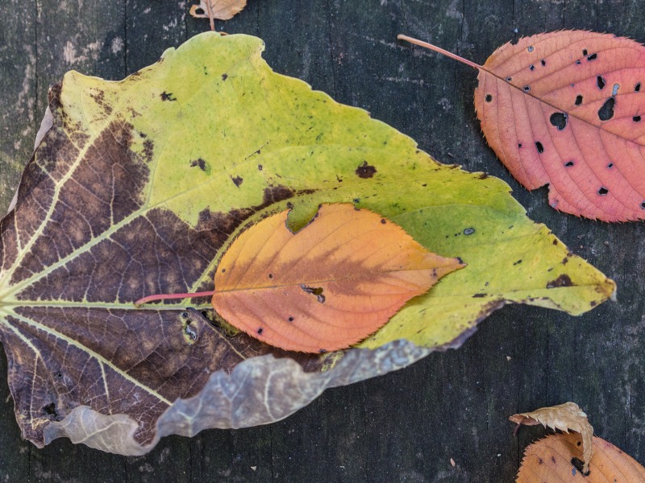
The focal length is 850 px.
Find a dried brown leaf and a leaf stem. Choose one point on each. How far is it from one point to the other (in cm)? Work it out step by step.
Dried brown leaf: at (562, 423), depth ≈ 25.6 cm
Leaf stem: at (439, 51), depth ≈ 25.6 cm
Offset across the image ≈ 11.8 cm
Depth offset = 25.6 - 25.6 = 0.0 cm
Straight-line distance = √(offset across the image² + depth offset²) = √(11.8² + 0.0²) = 11.8 cm
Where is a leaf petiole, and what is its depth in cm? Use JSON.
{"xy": [172, 296], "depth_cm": 23.7}
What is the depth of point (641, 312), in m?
0.266
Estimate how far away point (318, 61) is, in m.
0.259
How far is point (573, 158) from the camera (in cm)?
25.7
